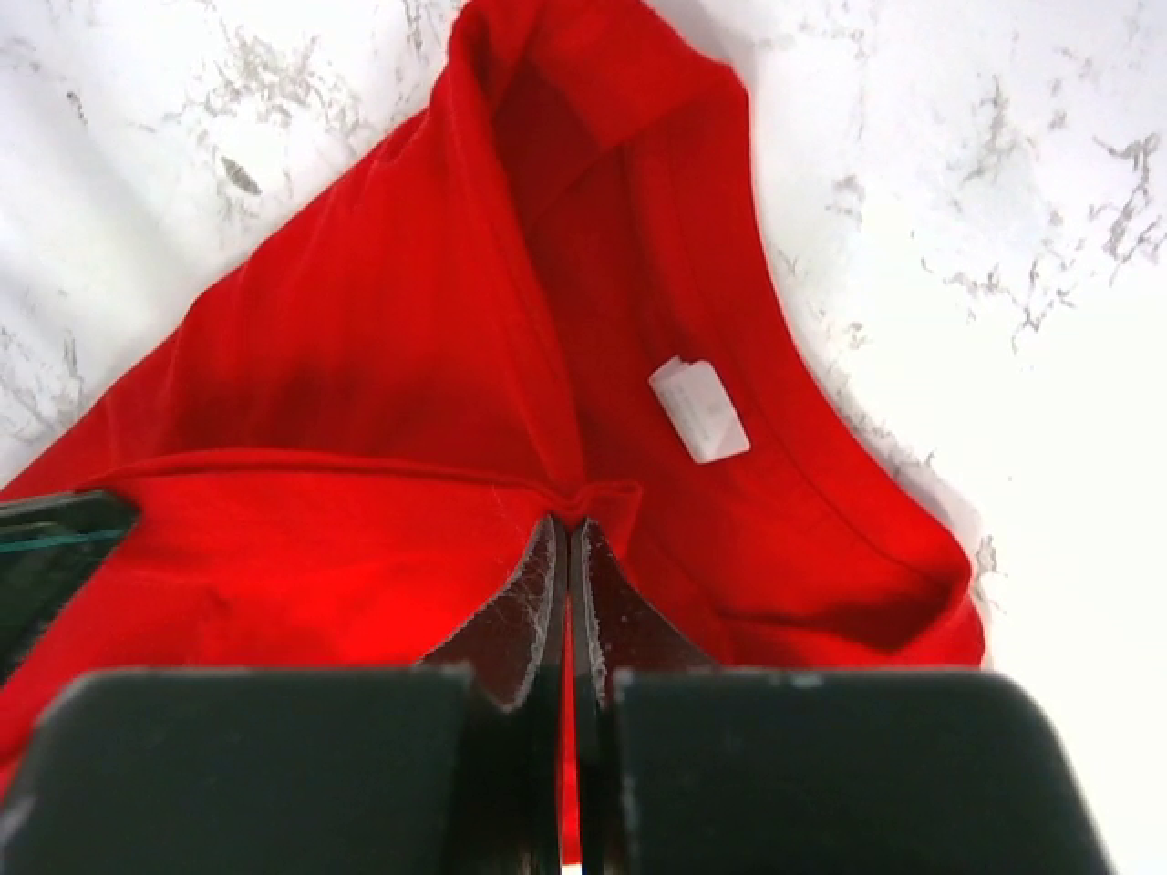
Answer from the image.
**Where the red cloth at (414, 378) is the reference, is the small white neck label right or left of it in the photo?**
right

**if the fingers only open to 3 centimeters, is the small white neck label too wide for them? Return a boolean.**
False

